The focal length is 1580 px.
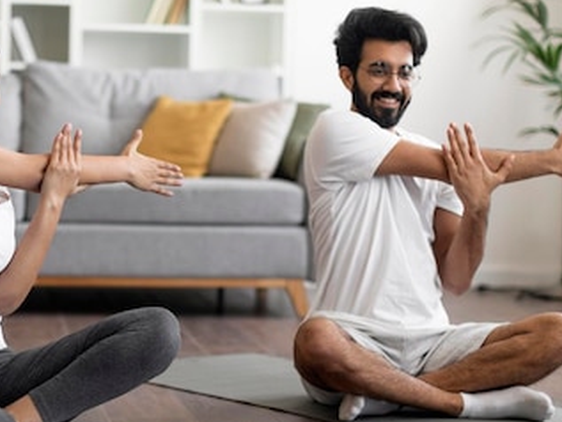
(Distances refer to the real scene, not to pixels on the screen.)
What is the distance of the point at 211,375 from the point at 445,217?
0.89m

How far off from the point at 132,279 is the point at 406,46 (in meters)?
2.37

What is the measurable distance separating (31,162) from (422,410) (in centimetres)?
112

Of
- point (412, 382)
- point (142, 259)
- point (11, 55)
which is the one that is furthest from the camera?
point (11, 55)

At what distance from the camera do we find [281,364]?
446cm

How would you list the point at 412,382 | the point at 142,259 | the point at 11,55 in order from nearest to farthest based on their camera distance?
1. the point at 412,382
2. the point at 142,259
3. the point at 11,55

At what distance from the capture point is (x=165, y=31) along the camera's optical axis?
6957mm

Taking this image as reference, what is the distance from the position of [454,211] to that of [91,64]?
3.85 meters

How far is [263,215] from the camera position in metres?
5.71

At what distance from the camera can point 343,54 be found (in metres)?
3.60

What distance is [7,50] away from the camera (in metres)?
6.96

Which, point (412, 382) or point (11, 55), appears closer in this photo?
point (412, 382)

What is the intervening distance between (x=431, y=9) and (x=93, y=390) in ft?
15.1

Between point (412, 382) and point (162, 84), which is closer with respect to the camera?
point (412, 382)

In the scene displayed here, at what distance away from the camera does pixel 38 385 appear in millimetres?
2984

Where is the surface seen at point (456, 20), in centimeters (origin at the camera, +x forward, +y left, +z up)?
(729, -81, 88)

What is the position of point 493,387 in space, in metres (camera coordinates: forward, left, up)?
(3.51, -0.47, -0.39)

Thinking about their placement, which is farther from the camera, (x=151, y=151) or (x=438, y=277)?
(x=151, y=151)

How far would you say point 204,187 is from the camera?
570 centimetres

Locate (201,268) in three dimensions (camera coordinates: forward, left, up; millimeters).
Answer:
(5676, 287, -207)

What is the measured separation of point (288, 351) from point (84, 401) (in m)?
1.87

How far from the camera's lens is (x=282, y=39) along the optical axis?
705 cm

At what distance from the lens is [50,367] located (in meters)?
3.00
